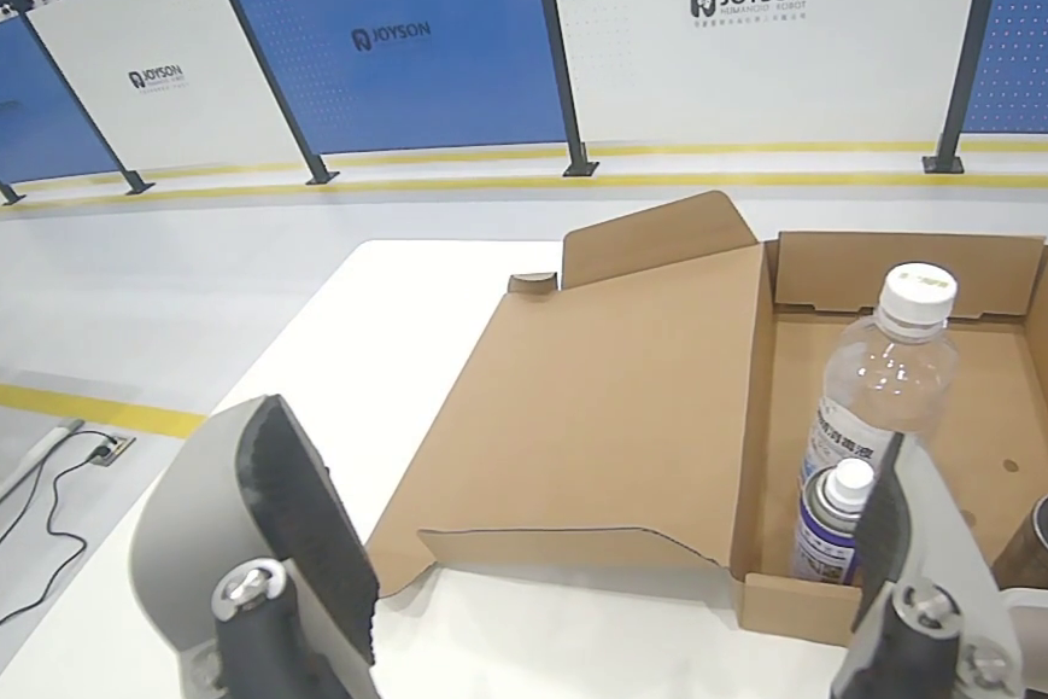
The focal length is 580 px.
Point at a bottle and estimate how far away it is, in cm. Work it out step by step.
Location: (890, 366)
Edge pixels: (828, 363), (947, 392)
Size in pixels = sqrt((947 - 828)^2 + (392 - 363)^2) = 122 px
Real size: about 5.6 cm
Distance from the camera = focal length * real size / size in pixels = 580 * 5.6 / 122 = 26.6 cm
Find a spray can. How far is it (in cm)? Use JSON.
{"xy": [831, 499], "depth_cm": 27.8}
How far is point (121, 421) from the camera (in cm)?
179.1
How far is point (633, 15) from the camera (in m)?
2.10
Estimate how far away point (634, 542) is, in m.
0.30
